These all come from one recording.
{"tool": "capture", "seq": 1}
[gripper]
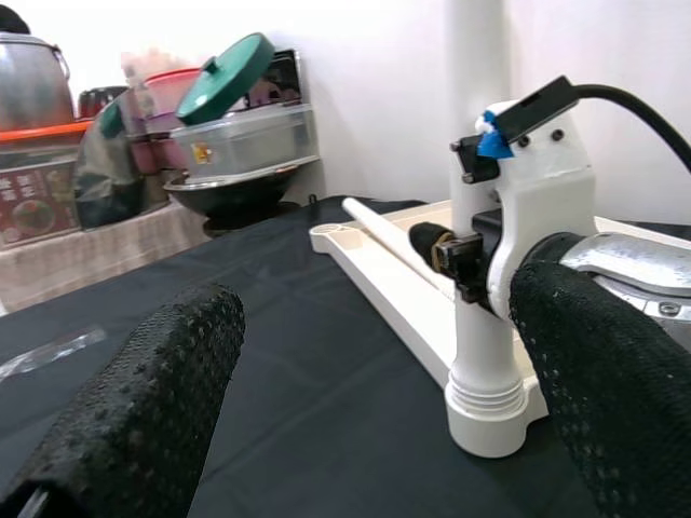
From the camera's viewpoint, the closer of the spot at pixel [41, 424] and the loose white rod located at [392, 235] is the spot at pixel [41, 424].
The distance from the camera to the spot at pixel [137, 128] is 1180 mm.
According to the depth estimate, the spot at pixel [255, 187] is 1016 mm from the camera.
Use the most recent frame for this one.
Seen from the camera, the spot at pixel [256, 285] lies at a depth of 599 mm.
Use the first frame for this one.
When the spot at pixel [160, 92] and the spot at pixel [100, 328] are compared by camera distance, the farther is the spot at pixel [160, 92].
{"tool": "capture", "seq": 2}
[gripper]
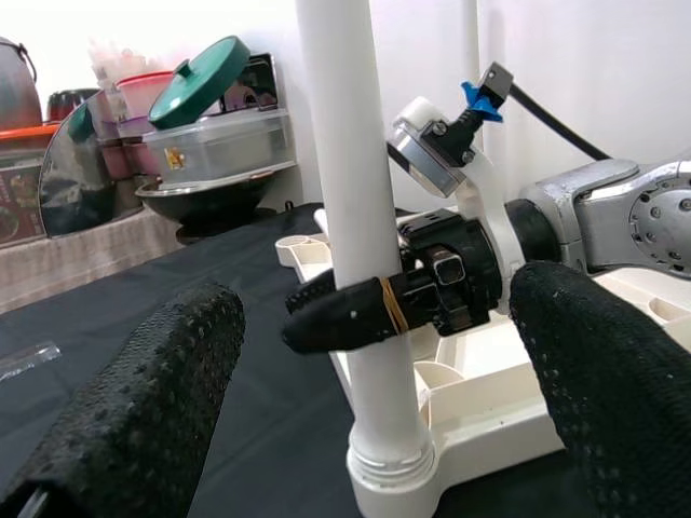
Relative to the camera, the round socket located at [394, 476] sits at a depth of 242 mm.
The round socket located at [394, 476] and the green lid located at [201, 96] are 884 mm apart.
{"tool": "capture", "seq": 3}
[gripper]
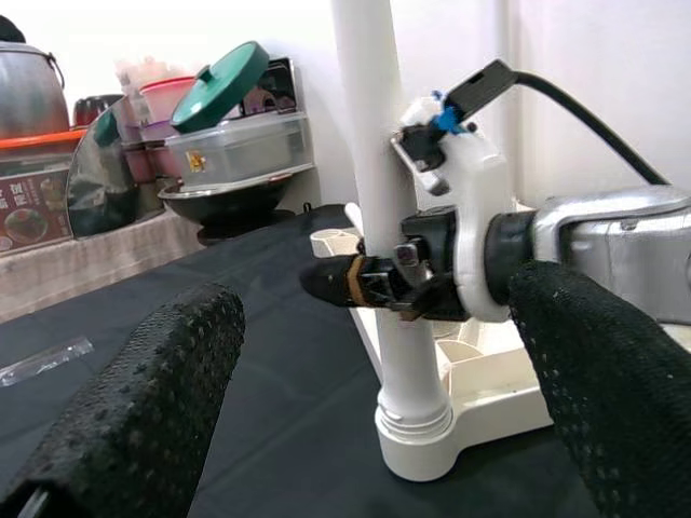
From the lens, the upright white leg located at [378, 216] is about 244 mm away.
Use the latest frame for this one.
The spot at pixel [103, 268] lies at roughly 1099 mm from the camera.
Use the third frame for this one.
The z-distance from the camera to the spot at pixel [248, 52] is 959 mm.
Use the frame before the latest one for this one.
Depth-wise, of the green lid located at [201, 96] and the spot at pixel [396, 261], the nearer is the spot at pixel [396, 261].
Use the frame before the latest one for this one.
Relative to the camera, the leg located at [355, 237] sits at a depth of 210 mm.
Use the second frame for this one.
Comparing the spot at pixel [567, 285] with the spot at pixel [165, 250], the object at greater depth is the spot at pixel [165, 250].
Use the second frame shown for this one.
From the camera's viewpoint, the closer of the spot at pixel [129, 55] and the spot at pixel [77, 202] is the spot at pixel [77, 202].
